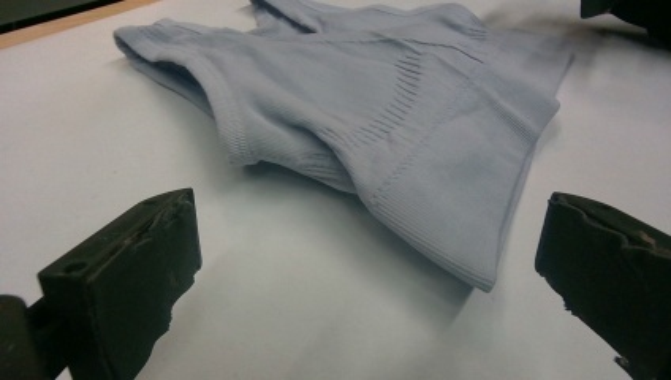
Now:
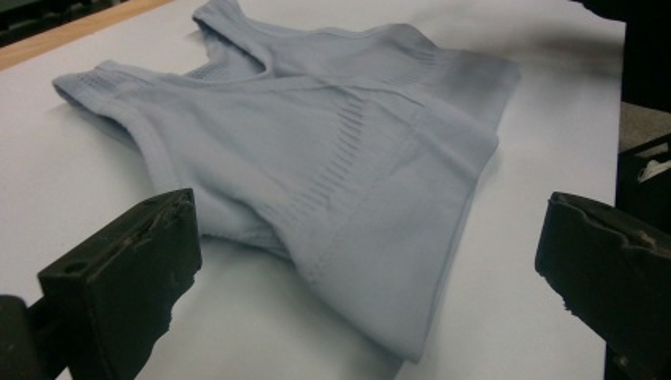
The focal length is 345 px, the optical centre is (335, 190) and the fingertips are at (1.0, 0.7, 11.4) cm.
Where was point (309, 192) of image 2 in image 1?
[369, 127]
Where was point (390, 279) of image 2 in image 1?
[456, 211]
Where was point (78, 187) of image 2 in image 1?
[132, 125]
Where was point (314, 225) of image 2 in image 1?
[376, 153]
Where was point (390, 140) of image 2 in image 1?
[449, 89]
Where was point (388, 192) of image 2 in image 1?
[449, 135]
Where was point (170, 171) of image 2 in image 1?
[229, 97]
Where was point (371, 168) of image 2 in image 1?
[431, 112]
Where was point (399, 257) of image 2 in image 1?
[463, 193]
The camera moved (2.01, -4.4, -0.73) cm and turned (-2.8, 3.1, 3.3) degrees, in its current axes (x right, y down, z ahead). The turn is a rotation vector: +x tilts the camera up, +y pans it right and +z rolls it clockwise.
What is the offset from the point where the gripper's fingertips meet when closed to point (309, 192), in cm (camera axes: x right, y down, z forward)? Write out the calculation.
In image 1: (369, 127)
Lens distortion: small
With the camera's turn undone = (369, 127) rotated by (2.8, -3.1, -3.3) degrees = (346, 108)
Shift in y = 108 - 192 = -84 px
Pixels from centre = 108 - 190 = -82 px
Depth = (focal length * move down - pixels from centre * move ahead) / shift = (345 * (-4.4) - (-82) * (-0.73)) / (-84) = (-1518 - 59.86) / (-84) = -1577.86 / (-84) = 18.8 cm
Right of the camera = (x - centre x) * depth / focal length = (309 - 335) * 18.8 / 345 = -1.4 cm
Down from the camera = (y - centre y) * depth / focal length = (192 - 190) * 18.8 / 345 = 0.1 cm
Offset = (right, down, depth) - fingertips = (-1.4, 0.1, 18.8) - (1.0, 0.7, 11.4) = (-2.4, -0.6, 7.4) cm
Between the fingers? no
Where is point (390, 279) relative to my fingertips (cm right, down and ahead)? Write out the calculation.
In image 1: (456, 211)
Lens distortion: small
With the camera's turn undone = (456, 211) rotated by (2.8, -3.1, -3.3) degrees = (436, 188)
Shift in y = 188 - 279 = -91 px
Pixels from centre = 188 - 190 = -2 px
Depth = (focal length * move down - pixels from centre * move ahead) / shift = (345 * (-4.4) - (-2) * (-0.73)) / (-91) = (-1518 - 1.46) / (-91) = -1519.46 / (-91) = 16.7 cm
Right of the camera = (x - centre x) * depth / focal length = (390 - 335) * 16.7 / 345 = 2.7 cm
Down from the camera = (y - centre y) * depth / focal length = (279 - 190) * 16.7 / 345 = 4.3 cm
Offset = (right, down, depth) - fingertips = (2.7, 4.3, 16.7) - (1.0, 0.7, 11.4) = (1.7, 3.6, 5.3) cm
Between the fingers? no
